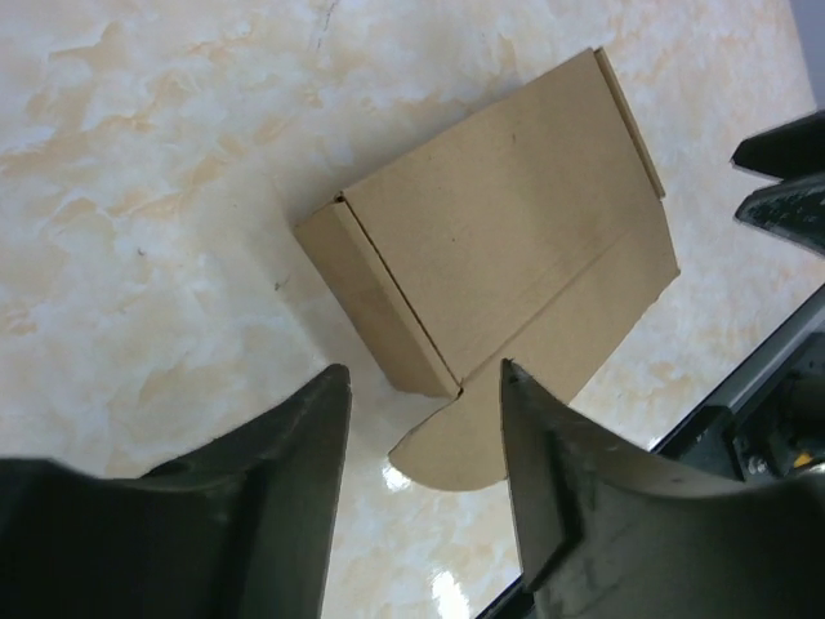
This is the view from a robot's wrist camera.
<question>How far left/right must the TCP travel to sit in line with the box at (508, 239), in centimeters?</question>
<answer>Measured sideways from the fingers, the position of the box at (508, 239) is 3.8 cm right.</answer>
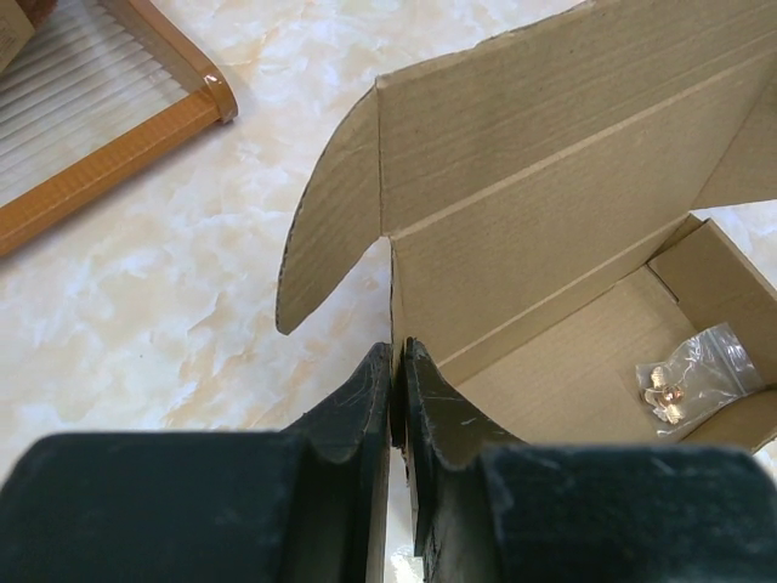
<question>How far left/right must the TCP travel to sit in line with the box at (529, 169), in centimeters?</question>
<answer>Measured sideways from the fingers, the position of the box at (529, 169) is 3.7 cm right.</answer>
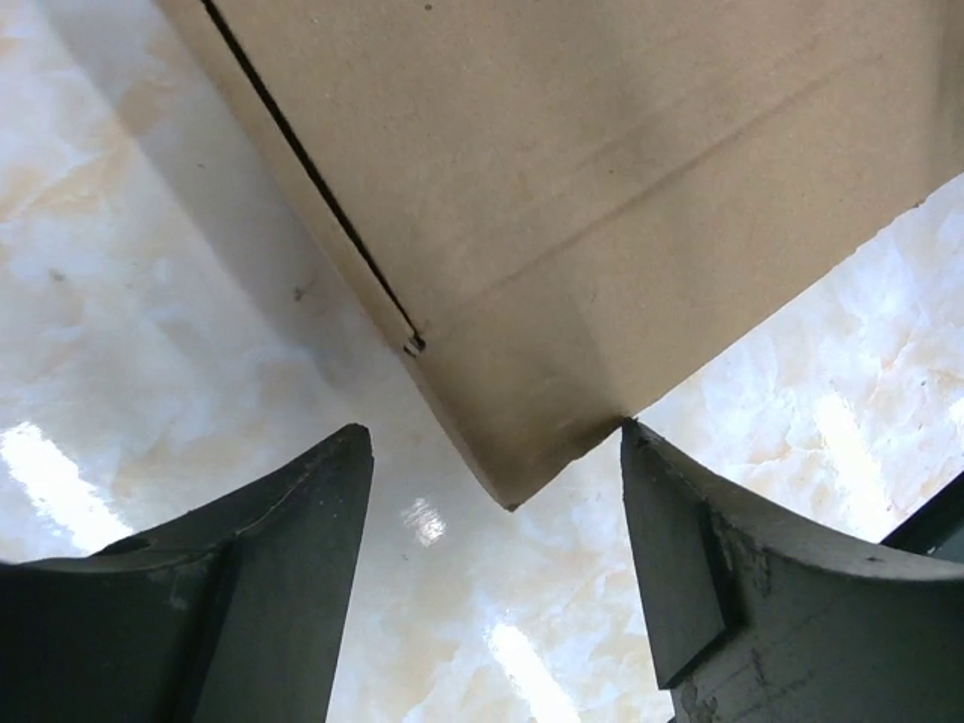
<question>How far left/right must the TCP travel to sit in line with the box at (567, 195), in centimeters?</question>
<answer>Measured sideways from the fingers, the position of the box at (567, 195) is 1.4 cm right.</answer>
